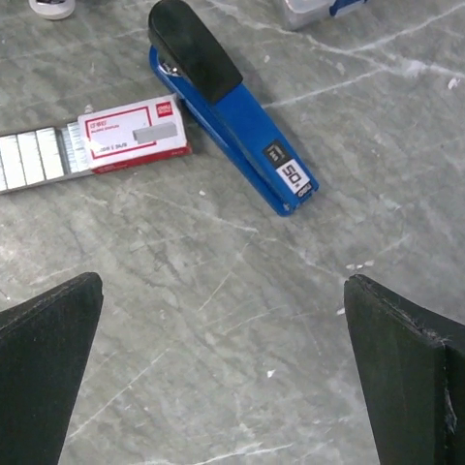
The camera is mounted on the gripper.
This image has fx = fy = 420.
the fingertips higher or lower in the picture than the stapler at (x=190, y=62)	Lower.
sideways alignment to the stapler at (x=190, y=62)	0.02 m left.
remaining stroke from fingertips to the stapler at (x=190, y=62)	0.15 m.
